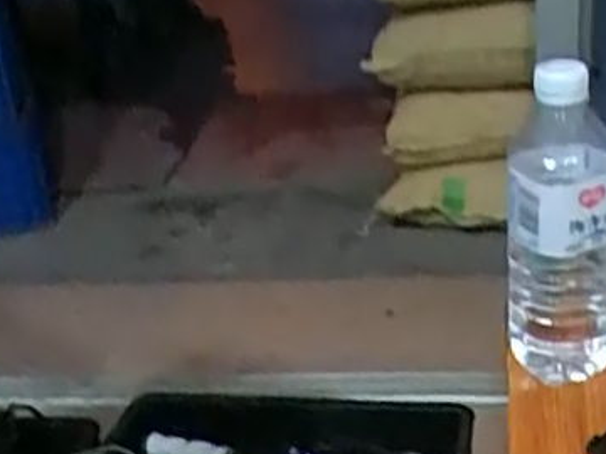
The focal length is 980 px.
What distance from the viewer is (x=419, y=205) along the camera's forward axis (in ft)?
7.385

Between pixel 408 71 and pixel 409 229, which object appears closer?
pixel 408 71

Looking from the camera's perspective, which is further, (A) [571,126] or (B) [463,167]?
(B) [463,167]

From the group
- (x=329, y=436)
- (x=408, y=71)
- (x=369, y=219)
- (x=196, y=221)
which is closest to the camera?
(x=329, y=436)

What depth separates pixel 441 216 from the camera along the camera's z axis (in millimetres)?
2202

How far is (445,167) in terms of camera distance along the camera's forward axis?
2132 millimetres

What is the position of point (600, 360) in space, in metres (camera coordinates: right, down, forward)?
(0.205, 0.092, 0.661)

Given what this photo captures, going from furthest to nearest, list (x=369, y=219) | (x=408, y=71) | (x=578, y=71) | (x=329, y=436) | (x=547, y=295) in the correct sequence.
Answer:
1. (x=369, y=219)
2. (x=408, y=71)
3. (x=329, y=436)
4. (x=547, y=295)
5. (x=578, y=71)

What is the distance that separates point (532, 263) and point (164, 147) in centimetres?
227.9

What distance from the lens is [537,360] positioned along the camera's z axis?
2.187 feet

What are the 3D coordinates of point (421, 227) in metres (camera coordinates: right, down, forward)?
(0.274, 0.002, 2.247)

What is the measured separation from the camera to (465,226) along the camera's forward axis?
85.13 inches

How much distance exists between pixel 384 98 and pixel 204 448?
1.743 m

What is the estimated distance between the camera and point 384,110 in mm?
2723

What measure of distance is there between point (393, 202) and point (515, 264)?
1.682 metres

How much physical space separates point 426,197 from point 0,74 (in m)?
1.110

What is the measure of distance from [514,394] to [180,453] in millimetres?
582

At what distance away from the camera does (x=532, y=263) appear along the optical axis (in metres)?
0.627

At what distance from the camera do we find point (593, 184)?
1.919 feet

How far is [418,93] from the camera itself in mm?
2176

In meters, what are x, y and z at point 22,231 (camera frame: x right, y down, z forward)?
(-0.688, 0.010, 2.487)

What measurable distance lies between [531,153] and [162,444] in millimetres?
683

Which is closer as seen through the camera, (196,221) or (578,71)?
(578,71)
